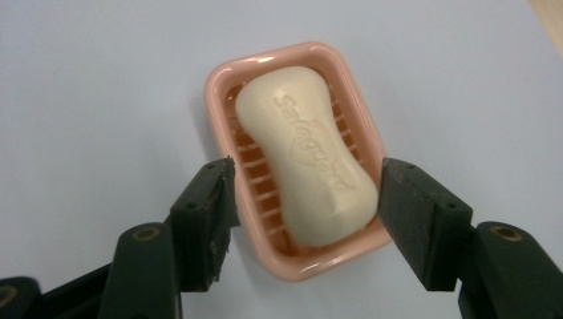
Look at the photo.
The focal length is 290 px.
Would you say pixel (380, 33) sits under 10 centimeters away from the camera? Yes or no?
No.
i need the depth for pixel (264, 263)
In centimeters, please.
Somewhere near 14.2 centimeters.
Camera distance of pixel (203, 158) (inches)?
It's 6.9 inches away.
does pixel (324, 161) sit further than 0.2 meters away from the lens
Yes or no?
No.
